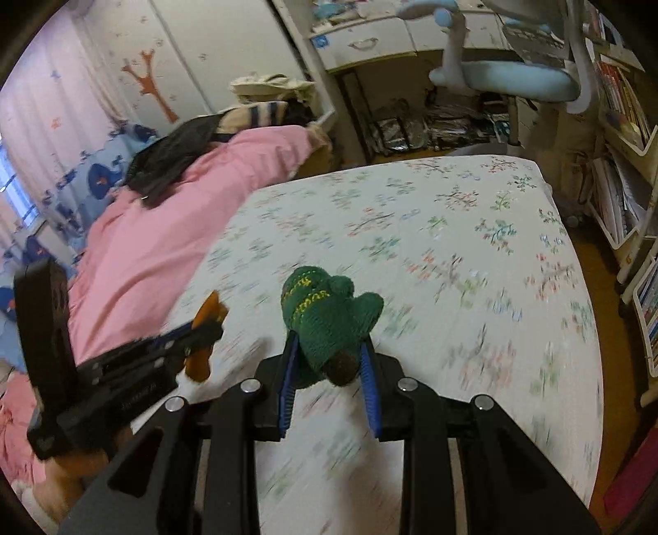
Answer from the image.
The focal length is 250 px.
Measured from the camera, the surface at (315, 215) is 354 mm away.
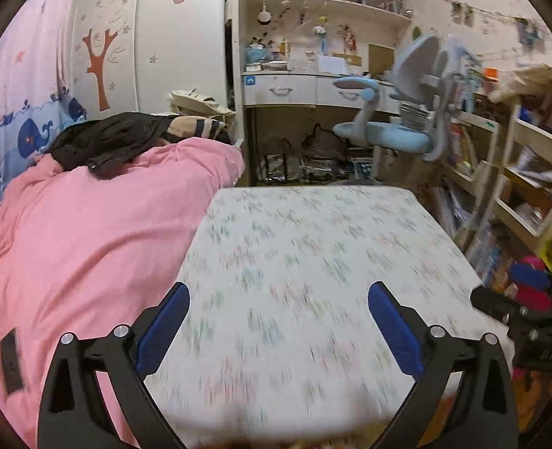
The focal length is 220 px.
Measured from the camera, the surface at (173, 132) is 717 mm away.
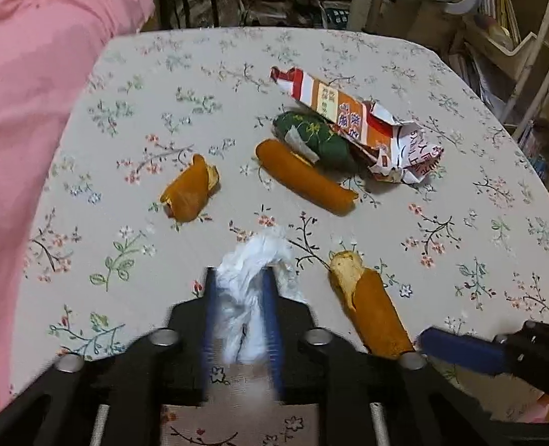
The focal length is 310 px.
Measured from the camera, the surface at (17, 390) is 108 mm away.
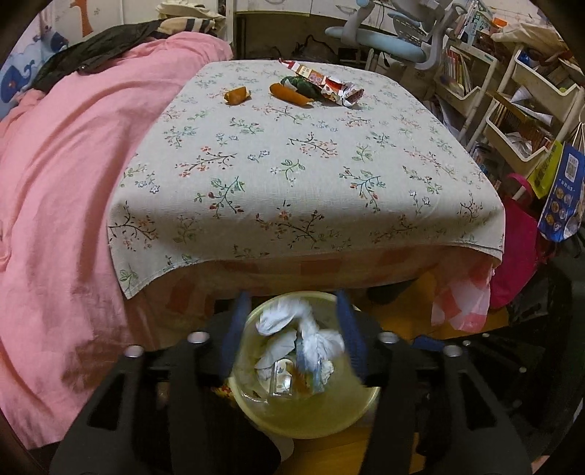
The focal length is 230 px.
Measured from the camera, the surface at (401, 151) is 249 mm away.
